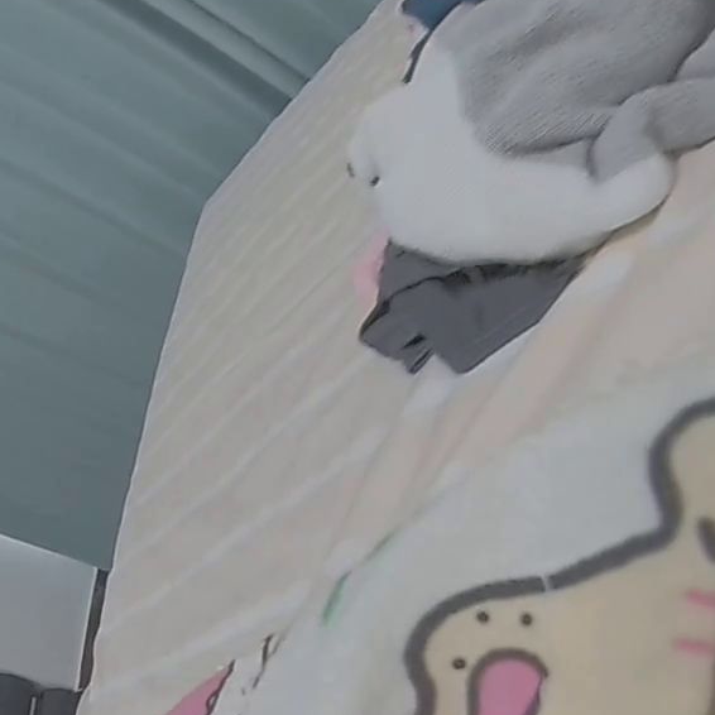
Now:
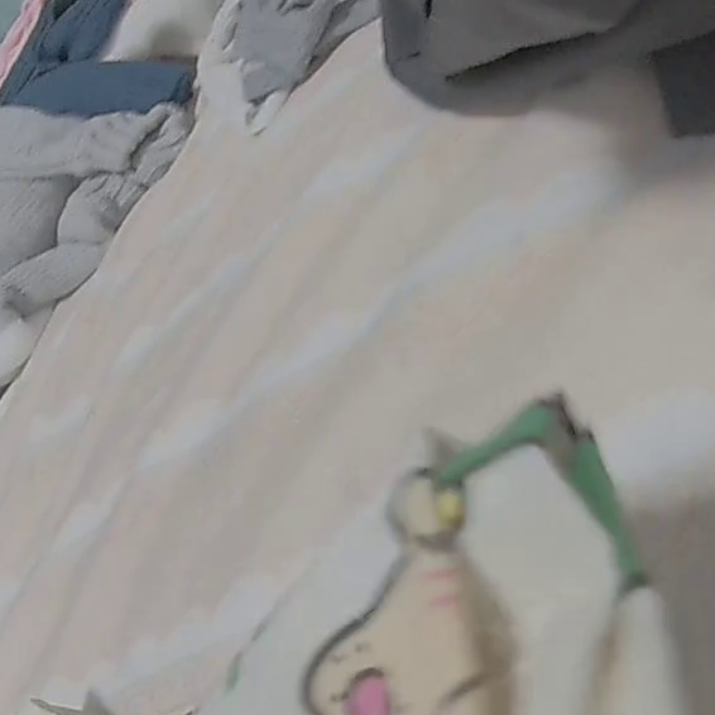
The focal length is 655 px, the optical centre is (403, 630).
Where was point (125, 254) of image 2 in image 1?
out of view
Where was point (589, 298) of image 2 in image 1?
out of view
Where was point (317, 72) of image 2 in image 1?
out of view
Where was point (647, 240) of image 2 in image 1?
out of view
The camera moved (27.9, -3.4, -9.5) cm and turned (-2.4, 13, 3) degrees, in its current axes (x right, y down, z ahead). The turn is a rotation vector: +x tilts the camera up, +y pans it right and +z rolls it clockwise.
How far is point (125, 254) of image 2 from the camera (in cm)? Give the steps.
Same point in image 1: out of view, so can't triangulate
Depth by eye ≈ 30.4 cm
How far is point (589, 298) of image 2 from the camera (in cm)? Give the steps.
Same point in image 1: out of view, so can't triangulate
Depth by eye ≈ 13.2 cm
